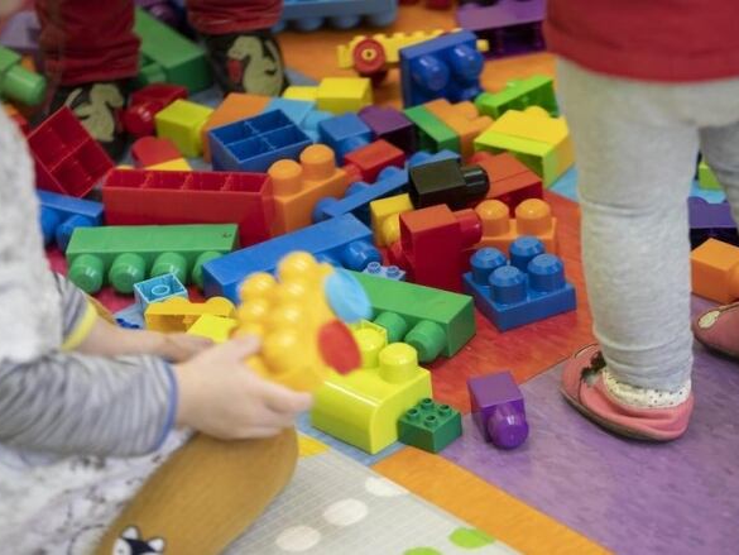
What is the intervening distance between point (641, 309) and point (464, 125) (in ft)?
2.04

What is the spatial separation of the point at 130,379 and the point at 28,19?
1.35 meters

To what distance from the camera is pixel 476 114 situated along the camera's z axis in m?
1.70

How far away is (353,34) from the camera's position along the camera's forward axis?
2.05 metres

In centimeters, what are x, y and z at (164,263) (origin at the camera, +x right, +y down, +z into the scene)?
(-23, -2, 147)

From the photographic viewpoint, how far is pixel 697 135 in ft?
3.54

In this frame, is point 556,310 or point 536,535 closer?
point 536,535

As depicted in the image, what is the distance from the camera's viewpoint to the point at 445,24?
6.67ft

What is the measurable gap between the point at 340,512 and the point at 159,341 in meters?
0.21

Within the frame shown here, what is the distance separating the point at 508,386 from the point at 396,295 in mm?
201

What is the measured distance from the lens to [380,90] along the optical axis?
1.91 meters

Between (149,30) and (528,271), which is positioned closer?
(528,271)

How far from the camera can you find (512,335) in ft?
4.46

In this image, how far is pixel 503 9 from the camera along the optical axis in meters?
1.97

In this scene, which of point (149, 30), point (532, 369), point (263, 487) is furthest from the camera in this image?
point (149, 30)

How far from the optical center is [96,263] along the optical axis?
148 cm

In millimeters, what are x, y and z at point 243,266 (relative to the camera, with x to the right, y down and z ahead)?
(-139, -12, 1423)

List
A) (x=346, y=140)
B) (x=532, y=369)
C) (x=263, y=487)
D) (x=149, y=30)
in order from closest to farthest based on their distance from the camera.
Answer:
(x=263, y=487)
(x=532, y=369)
(x=346, y=140)
(x=149, y=30)

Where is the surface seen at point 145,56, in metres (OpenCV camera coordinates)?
(-0.34, -0.33, 1.96)

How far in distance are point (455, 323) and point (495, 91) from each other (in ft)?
2.04

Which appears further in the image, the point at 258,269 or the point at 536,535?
the point at 258,269

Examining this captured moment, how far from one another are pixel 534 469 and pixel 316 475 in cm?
20

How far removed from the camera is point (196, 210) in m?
1.53
